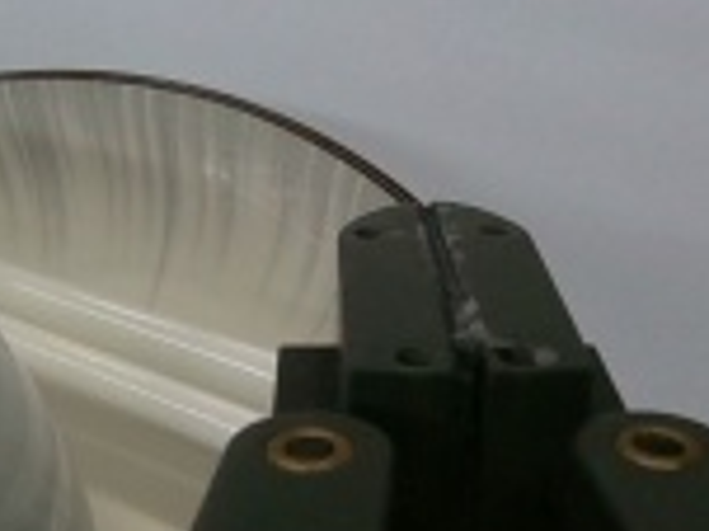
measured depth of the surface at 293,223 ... 15 cm
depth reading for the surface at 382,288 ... 10 cm
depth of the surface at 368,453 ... 8 cm
